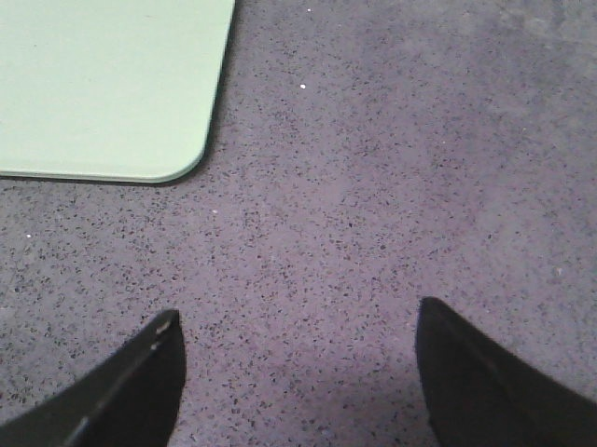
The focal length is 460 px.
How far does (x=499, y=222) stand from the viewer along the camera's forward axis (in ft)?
1.038

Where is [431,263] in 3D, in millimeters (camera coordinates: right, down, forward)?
(88, 33, 298)

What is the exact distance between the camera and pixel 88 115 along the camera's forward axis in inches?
14.38

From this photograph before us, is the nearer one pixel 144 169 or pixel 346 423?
pixel 346 423

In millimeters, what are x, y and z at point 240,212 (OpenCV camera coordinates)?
(-38, 0, 318)

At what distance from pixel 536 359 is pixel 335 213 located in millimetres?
148

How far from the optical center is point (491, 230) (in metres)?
0.312

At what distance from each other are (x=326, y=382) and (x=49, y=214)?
215 millimetres

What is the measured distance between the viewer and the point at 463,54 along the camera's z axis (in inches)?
16.38

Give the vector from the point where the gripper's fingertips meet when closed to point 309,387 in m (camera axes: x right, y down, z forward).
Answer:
(0.005, 0.065, 0.138)

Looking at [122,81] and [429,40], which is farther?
[429,40]

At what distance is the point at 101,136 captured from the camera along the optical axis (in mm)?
353

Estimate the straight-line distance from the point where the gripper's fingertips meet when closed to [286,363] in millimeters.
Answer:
155

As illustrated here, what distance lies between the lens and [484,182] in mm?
335

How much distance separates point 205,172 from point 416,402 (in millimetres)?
206

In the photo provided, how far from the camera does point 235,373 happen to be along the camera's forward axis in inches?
10.16

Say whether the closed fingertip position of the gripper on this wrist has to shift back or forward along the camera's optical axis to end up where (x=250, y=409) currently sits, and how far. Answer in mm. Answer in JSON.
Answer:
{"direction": "forward", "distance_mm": 131}

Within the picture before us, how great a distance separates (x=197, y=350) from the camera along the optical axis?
0.869 feet

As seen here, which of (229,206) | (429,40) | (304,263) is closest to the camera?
(304,263)

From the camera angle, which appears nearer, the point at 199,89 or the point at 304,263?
the point at 304,263

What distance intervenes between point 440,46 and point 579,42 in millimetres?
130

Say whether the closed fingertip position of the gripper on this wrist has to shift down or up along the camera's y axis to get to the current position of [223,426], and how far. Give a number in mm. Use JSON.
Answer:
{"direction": "down", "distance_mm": 81}

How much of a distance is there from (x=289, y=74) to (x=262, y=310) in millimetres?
218

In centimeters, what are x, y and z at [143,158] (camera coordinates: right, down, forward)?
(-11.3, -4.0, 34.1)

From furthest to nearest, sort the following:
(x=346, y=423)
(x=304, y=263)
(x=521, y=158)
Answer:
1. (x=521, y=158)
2. (x=304, y=263)
3. (x=346, y=423)

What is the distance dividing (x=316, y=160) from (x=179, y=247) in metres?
0.119

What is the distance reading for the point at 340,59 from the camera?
411mm
